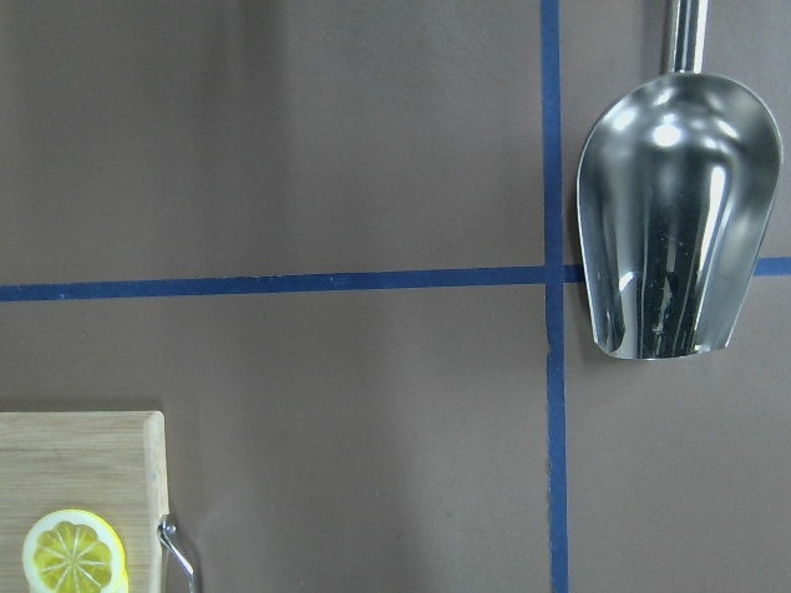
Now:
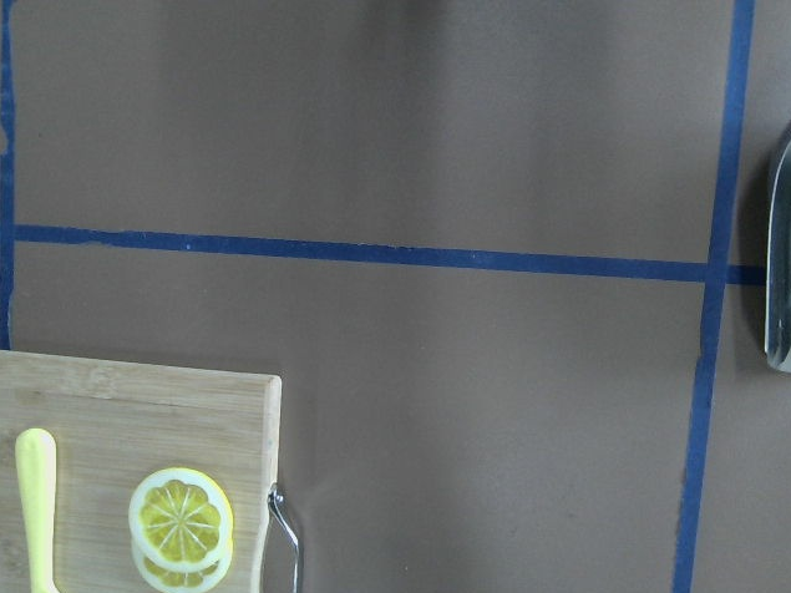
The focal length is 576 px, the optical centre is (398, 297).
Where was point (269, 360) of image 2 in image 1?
[150, 396]
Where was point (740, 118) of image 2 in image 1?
[558, 130]
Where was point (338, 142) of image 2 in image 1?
[194, 184]
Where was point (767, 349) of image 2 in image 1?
[597, 339]
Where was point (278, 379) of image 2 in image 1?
[158, 414]
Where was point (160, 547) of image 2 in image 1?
[55, 589]
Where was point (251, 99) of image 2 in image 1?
[108, 150]
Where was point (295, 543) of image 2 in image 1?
[190, 572]
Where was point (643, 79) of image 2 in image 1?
[467, 102]
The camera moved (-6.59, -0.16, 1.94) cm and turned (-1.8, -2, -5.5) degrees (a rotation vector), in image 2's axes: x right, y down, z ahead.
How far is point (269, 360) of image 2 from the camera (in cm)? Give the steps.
Same point in image 1: (150, 396)
Lens distortion: small
Corrected for the turn = (150, 396) rotated by (1.8, 2, 5.5) degrees = (167, 353)
Shift in x = 167 - 269 = -102 px
Pixels from centre = 167 - 398 = -231 px
Depth = (focal length * move right - pixels from centre * move ahead) / shift = (576 * (-6.59) - (-231) * 1.94) / (-102) = (-3795.84 - (-448.14)) / (-102) = -3347.7 / (-102) = 32.8 cm
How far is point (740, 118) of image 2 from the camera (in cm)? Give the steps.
Same point in image 1: (558, 130)
Lens distortion: small
Corrected for the turn = (558, 130) rotated by (1.8, 2, 5.5) degrees = (598, 126)
Shift in x = 598 - 740 = -142 px
Pixels from centre = 598 - 398 = 200 px
Depth = (focal length * move right - pixels from centre * move ahead) / shift = (576 * (-6.59) - 200 * 1.94) / (-142) = (-3795.84 - 388) / (-142) = -4183.84 / (-142) = 29.5 cm
